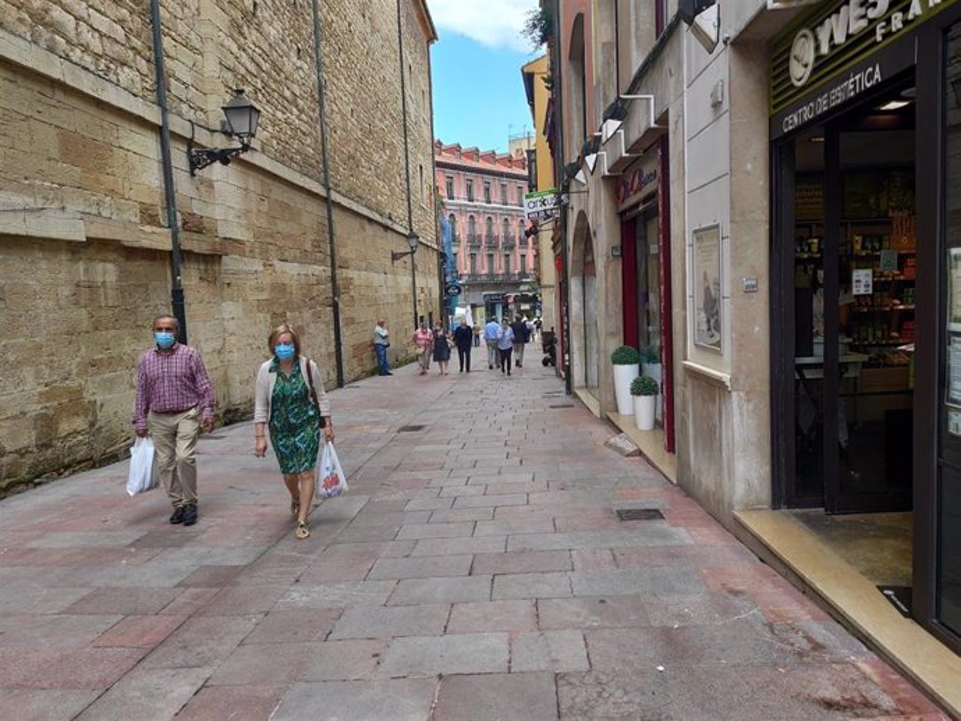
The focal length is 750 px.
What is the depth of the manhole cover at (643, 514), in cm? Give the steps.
Opposite edges: (616, 515), (663, 513)
Actual size ≈ 36.9 cm
Apparent size = sqrt((663 - 616)^2 + (515 - 513)^2) = 47 px
Depth = focal length * actual size / apparent size = 750 * 36.9 / 47 = 588.8 cm
